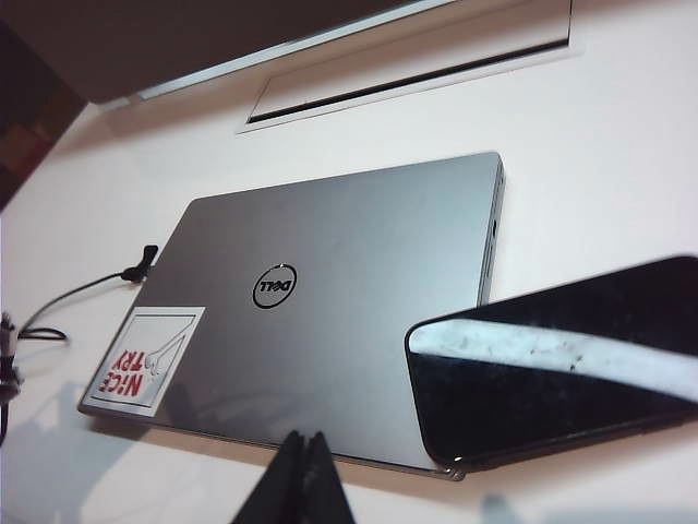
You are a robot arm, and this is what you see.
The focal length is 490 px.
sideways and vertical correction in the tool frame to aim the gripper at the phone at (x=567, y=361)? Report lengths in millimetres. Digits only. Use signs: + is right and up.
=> 112, -91
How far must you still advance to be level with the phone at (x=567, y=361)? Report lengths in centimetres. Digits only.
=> 12.5
